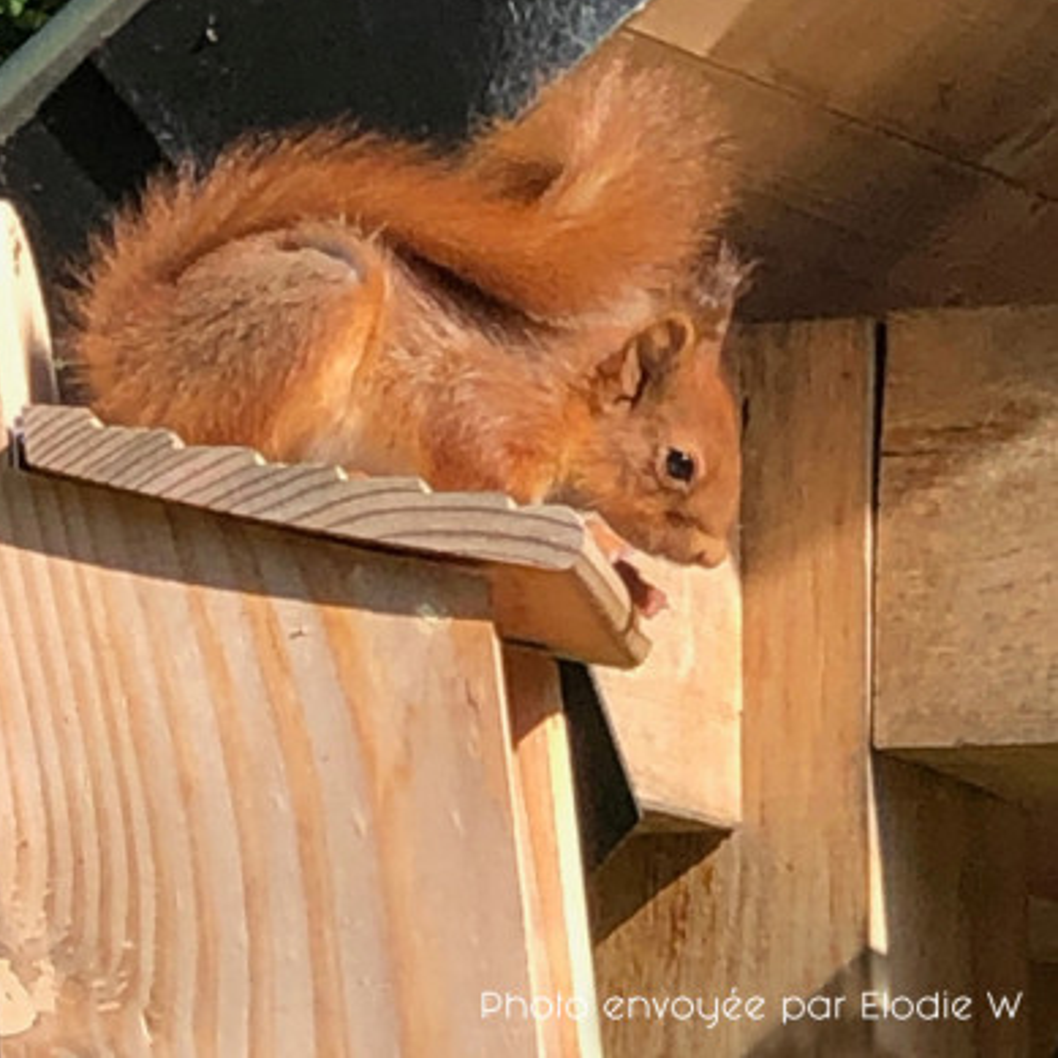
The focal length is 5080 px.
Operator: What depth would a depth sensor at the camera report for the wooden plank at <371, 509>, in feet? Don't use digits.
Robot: four feet
